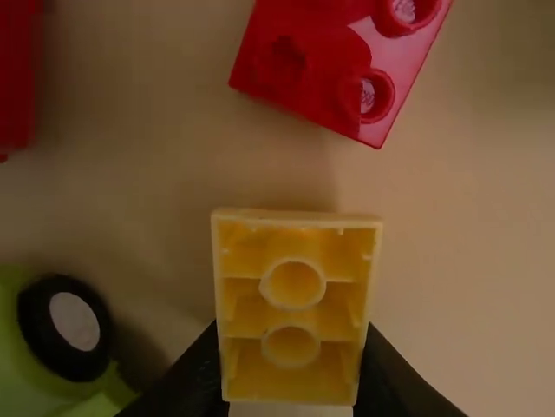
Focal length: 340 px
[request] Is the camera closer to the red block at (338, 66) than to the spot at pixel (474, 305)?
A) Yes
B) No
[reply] A)
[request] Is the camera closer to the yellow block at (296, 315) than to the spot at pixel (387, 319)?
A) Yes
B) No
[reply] A)
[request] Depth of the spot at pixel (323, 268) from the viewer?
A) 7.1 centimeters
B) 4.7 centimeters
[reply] A)
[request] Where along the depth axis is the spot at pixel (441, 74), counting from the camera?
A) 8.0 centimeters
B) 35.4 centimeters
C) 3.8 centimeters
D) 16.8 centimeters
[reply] A)
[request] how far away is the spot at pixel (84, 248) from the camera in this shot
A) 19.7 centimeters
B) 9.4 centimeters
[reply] B)
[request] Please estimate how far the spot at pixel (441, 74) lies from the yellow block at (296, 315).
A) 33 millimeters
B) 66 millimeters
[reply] B)
